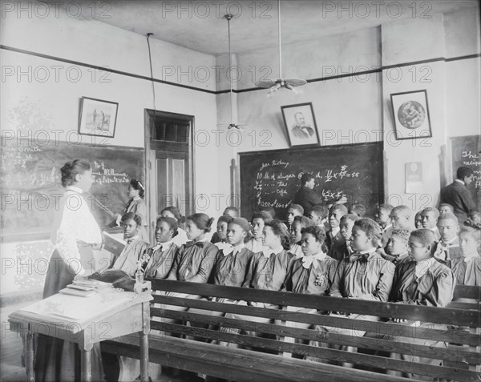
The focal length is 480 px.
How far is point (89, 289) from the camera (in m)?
2.547
